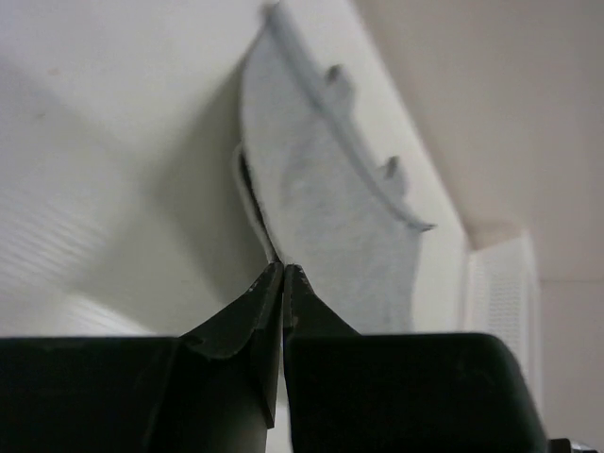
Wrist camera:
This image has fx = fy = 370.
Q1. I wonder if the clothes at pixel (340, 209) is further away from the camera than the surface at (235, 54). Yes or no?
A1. Yes.

